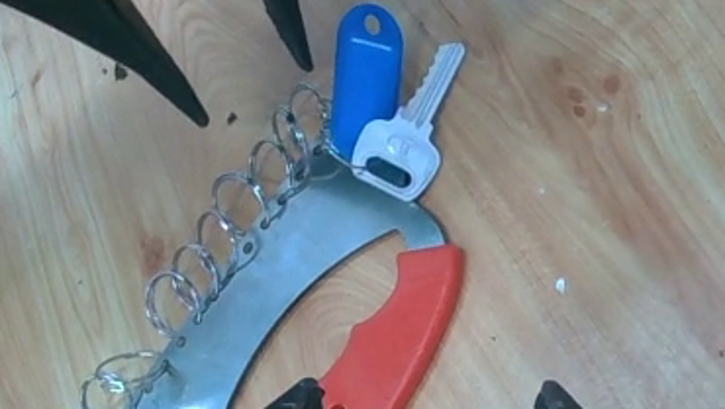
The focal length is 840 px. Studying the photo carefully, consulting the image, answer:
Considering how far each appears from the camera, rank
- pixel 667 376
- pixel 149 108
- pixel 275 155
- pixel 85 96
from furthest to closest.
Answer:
1. pixel 85 96
2. pixel 149 108
3. pixel 275 155
4. pixel 667 376

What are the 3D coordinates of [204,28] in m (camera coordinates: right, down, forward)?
(-0.060, -0.068, 0.347)

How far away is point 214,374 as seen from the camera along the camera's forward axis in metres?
0.281

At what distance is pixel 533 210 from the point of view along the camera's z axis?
234 mm

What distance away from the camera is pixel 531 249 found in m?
0.231

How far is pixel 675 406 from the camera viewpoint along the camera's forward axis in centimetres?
19.4

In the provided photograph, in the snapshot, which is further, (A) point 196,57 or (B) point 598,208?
(A) point 196,57

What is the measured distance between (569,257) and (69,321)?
204 mm

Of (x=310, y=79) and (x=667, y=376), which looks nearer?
(x=667, y=376)

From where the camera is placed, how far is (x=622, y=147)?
22.5 centimetres

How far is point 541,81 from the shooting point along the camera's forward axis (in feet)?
0.812

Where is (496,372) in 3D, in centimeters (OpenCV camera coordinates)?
(3.7, 4.6, 22.5)

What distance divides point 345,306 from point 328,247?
2.1 cm

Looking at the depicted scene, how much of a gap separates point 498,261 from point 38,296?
206 millimetres

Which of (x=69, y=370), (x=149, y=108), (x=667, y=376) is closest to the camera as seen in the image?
(x=667, y=376)

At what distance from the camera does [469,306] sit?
9.31 inches

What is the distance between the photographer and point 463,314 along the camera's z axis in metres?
0.237

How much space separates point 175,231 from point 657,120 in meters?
0.178

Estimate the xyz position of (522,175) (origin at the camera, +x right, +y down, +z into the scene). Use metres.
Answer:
(0.046, -0.008, 0.241)

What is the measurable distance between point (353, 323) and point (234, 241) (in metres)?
0.060

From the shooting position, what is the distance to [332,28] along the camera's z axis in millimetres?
305

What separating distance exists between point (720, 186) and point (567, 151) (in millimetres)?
45

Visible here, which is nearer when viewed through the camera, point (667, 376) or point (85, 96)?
point (667, 376)
